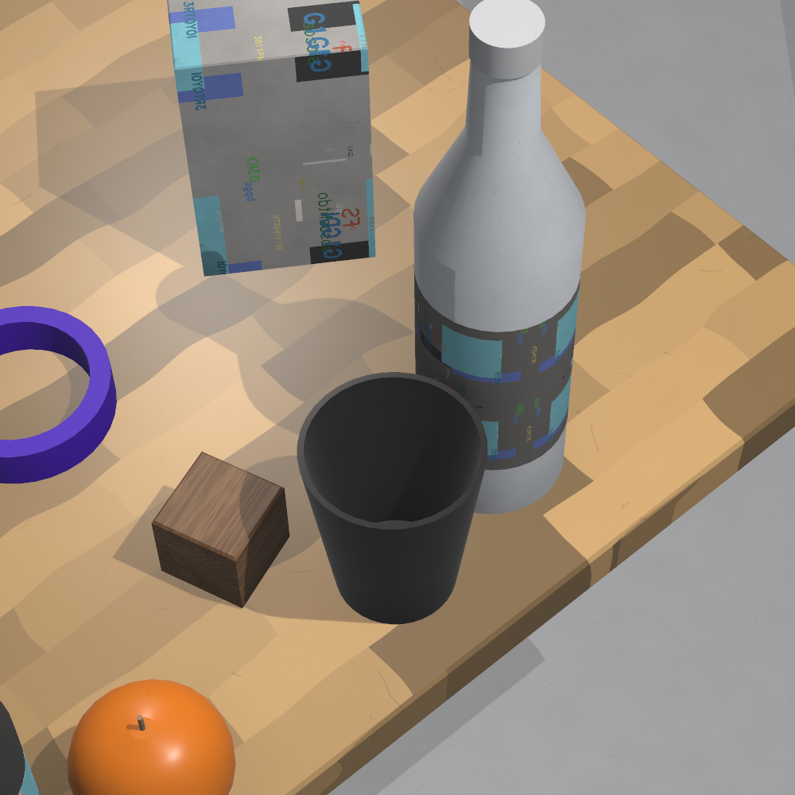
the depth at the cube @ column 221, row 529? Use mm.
956 mm
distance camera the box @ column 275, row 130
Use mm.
1022 mm
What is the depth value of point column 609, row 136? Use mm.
1165 mm
